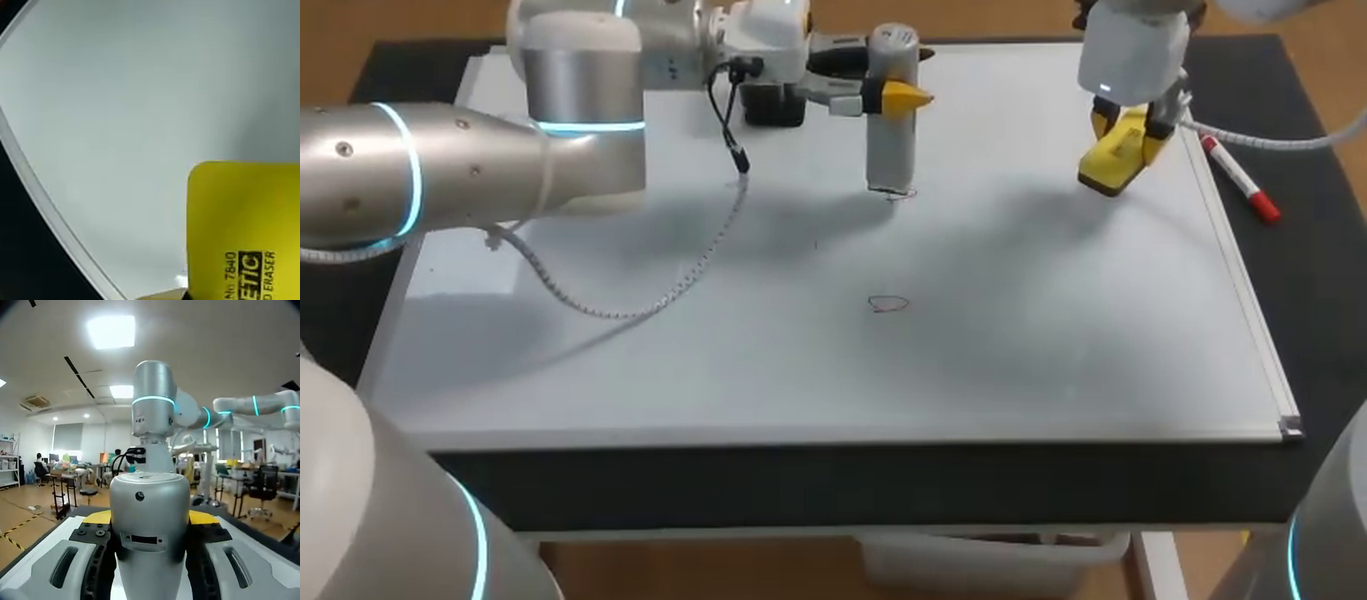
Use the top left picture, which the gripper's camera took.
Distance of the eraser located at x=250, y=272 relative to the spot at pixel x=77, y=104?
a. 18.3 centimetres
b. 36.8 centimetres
a
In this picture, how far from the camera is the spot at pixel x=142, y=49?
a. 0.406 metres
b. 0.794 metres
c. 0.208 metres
c
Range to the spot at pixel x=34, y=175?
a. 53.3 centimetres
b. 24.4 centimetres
b
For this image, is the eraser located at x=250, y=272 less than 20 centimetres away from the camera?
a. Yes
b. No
a
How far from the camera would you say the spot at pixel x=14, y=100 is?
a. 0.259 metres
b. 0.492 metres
a
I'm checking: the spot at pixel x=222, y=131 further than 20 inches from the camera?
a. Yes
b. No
b
